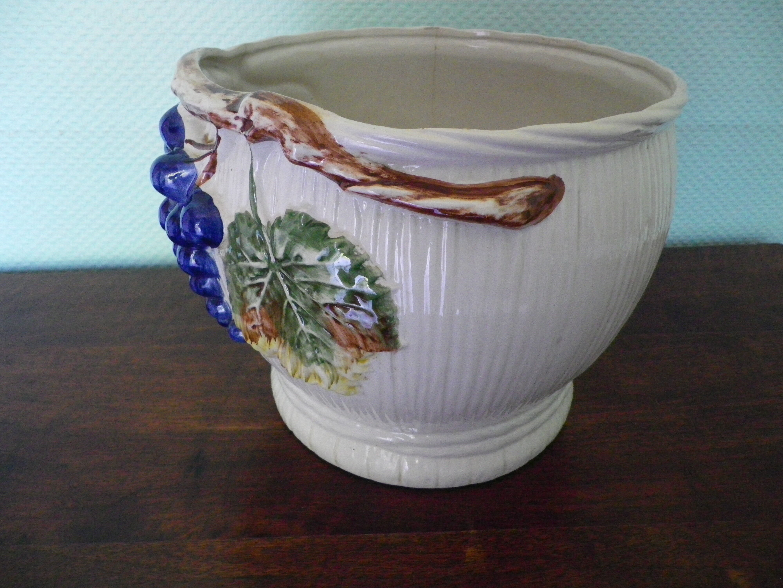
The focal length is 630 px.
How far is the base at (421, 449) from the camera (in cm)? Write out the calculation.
Endpoints: (274, 398), (569, 411)
Actual span: about 20.9 cm
Span in pixels = sqrt((569 - 274)^2 + (411 - 398)^2) = 295 px
Depth = focal length * actual span / span in pixels = 630 * 20.9 / 295 = 44.6 cm
